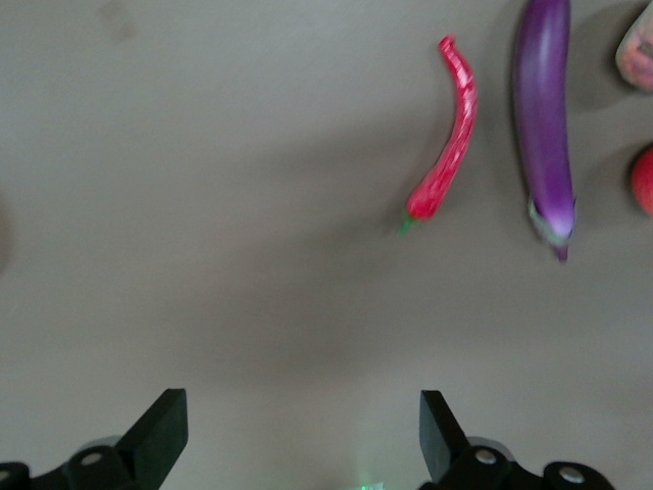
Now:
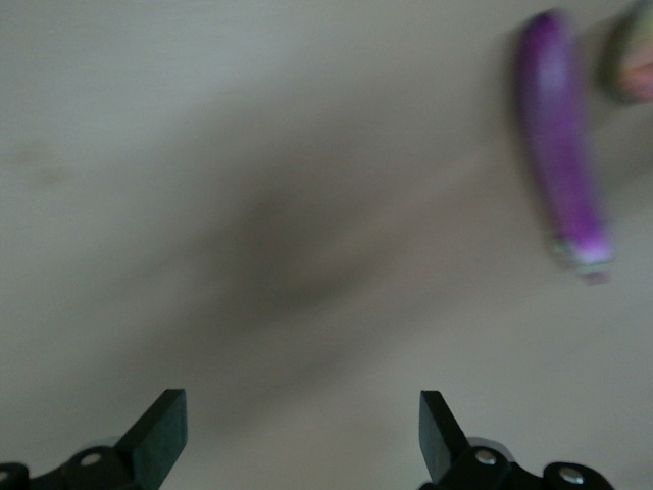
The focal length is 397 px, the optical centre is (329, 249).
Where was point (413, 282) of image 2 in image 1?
[389, 205]
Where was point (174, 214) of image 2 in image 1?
[207, 86]
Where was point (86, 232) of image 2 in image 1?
[141, 81]
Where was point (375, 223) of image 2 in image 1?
[366, 140]
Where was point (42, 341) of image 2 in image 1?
[93, 160]
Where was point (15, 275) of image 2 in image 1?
[86, 101]
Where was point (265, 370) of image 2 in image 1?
[249, 241]
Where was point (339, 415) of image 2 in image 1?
[301, 306]
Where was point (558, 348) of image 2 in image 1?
[516, 317]
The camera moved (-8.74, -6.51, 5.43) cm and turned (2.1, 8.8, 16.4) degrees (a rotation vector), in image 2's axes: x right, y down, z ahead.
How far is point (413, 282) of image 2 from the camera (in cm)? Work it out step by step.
Match in image 1: (389, 205)
Lens distortion: small
With the camera's turn undone = (389, 205) rotated by (-2.1, -8.8, -16.4) degrees = (316, 214)
Shift in x = 316 - 413 = -97 px
Pixels from centre = 316 - 329 = -13 px
Depth = (focal length * move right - pixels from centre * move ahead) / shift = (397 * (-8.74) - (-13) * 5.43) / (-97) = (-3469.78 - (-70.59)) / (-97) = -3399.19 / (-97) = 35.0 cm
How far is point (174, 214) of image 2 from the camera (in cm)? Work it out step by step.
Match in image 1: (207, 86)
Lens distortion: small
With the camera's turn undone = (207, 86) rotated by (-2.1, -8.8, -16.4) degrees = (97, 144)
Shift in x = 97 - 174 = -77 px
Pixels from centre = 97 - 329 = -232 px
Depth = (focal length * move right - pixels from centre * move ahead) / shift = (397 * (-8.74) - (-232) * 5.43) / (-77) = (-3469.78 - (-1259.76)) / (-77) = -2210.02 / (-77) = 28.7 cm
